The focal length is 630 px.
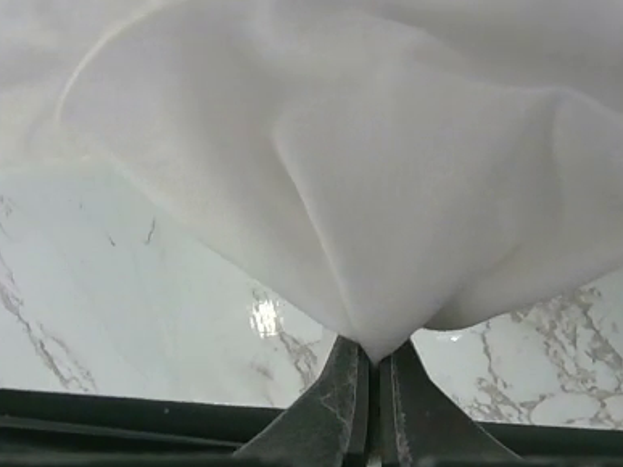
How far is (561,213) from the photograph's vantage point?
0.169 meters

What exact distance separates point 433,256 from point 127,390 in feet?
0.659

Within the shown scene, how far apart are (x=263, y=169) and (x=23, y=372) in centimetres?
20.9

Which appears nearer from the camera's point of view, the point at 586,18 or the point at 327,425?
the point at 327,425

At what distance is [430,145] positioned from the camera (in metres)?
0.169

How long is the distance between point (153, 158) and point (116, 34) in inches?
1.82

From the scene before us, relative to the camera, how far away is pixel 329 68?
194 millimetres

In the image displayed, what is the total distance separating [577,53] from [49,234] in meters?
0.232

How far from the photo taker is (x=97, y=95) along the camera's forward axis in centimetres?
24.6

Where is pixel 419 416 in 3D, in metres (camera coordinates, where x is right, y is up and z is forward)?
(0.016, -0.026, 0.089)

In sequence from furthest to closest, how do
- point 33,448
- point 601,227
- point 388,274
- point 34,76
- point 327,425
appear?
point 33,448
point 34,76
point 601,227
point 388,274
point 327,425

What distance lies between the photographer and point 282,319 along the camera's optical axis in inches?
9.61

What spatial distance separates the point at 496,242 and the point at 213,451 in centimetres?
18.9

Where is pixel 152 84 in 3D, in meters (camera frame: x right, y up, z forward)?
(-0.055, 0.052, 0.228)

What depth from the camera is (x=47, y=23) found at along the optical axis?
0.821ft

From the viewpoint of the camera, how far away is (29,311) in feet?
1.041

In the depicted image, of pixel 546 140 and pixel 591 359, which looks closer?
pixel 546 140

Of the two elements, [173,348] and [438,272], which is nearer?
[438,272]

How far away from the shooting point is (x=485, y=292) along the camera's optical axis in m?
0.159

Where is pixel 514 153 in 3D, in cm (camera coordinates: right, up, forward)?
(5.5, 2.2, 16.5)

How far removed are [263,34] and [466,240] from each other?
0.096 metres

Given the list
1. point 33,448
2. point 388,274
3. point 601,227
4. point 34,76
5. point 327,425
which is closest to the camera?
point 327,425

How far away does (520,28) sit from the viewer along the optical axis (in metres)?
0.170
